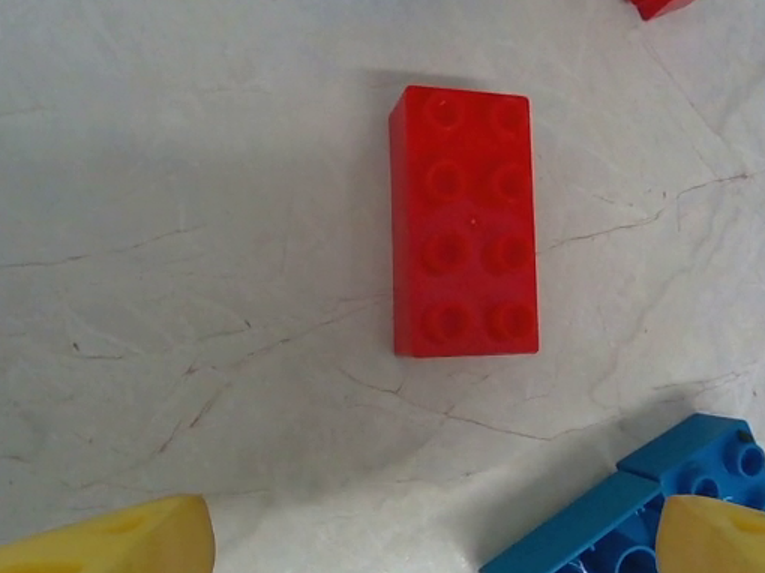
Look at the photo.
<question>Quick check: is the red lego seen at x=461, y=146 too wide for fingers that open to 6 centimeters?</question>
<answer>No.</answer>
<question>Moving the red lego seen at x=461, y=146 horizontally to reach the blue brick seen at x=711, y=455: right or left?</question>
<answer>Right.</answer>
